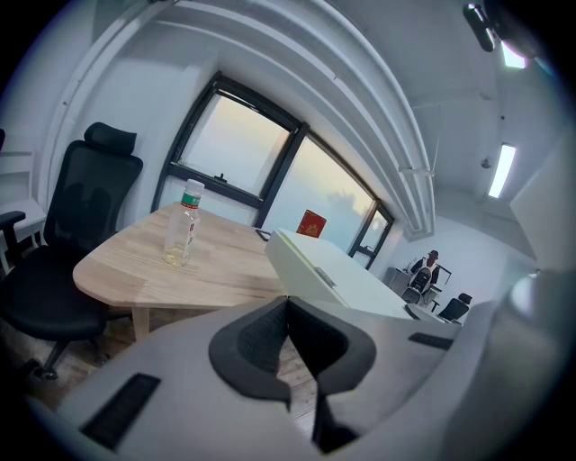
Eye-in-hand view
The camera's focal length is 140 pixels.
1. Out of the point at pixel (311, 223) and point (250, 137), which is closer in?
The point at pixel (311, 223)
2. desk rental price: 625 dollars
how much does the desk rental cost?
the desk rental costs 625 dollars.
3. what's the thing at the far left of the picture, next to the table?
it's a black office chair with a headrest.
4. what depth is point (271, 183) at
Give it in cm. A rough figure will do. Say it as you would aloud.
One hundred nineteen centimetres
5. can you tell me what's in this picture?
it's an office seen from a gripper camera, with a clear bottle on a wooden table, a white box-like object, a small red item, windows behind, and someone near some chairs in the background.
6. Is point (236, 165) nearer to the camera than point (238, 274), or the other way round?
Point (238, 274)
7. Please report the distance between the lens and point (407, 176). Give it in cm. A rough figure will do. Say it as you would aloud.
One hundred twenty-seven centimetres
